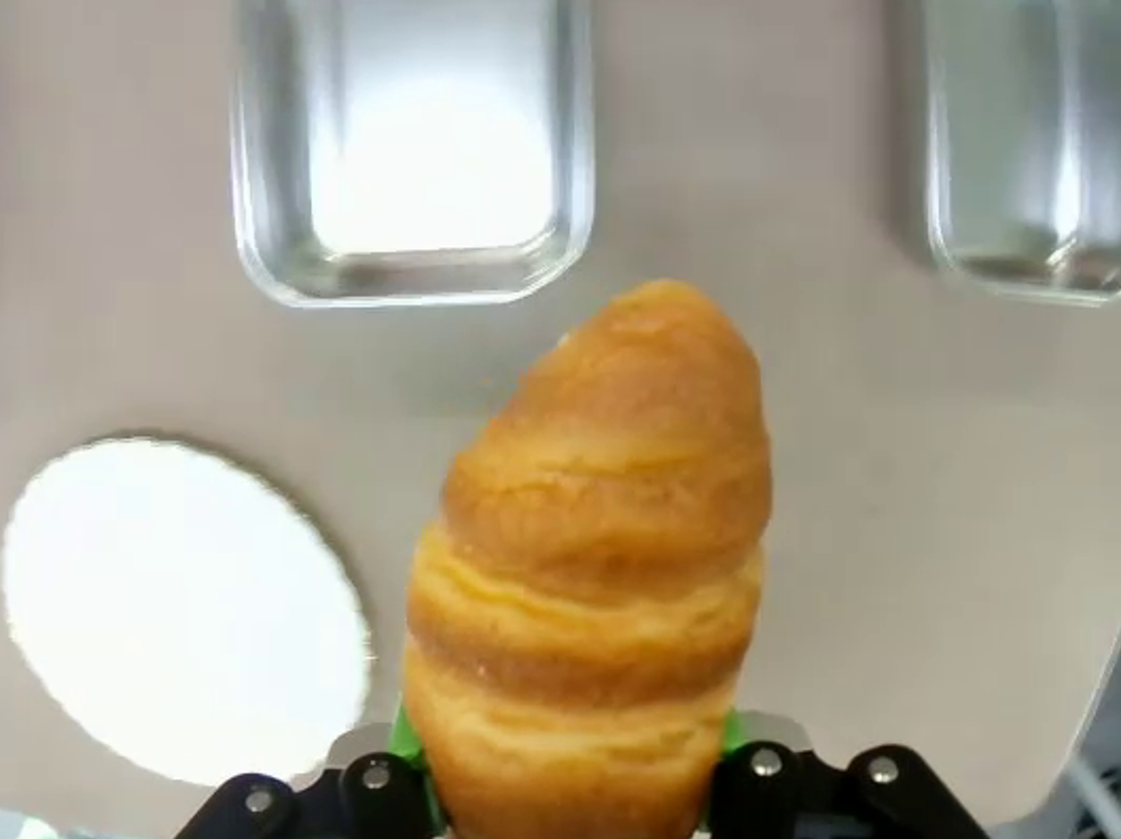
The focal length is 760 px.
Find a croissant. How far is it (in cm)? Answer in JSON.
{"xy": [585, 579], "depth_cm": 10.3}
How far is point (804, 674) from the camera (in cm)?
39.6
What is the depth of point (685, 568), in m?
0.104
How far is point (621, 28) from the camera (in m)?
0.282
